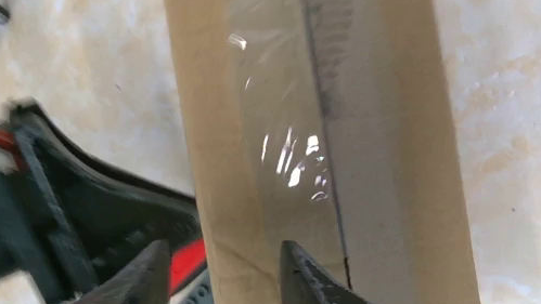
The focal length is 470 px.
Input: The box at (x=310, y=71) sideways from the fingers: how far (cm)? No need to be exact.
Output: Roughly 3 cm right for the box at (x=310, y=71).
Input: How far ahead of the fingertips is the box at (x=310, y=71), measured along the gripper's pointing direction (cm)? No need to be exact.
Output: That'd be 6 cm.
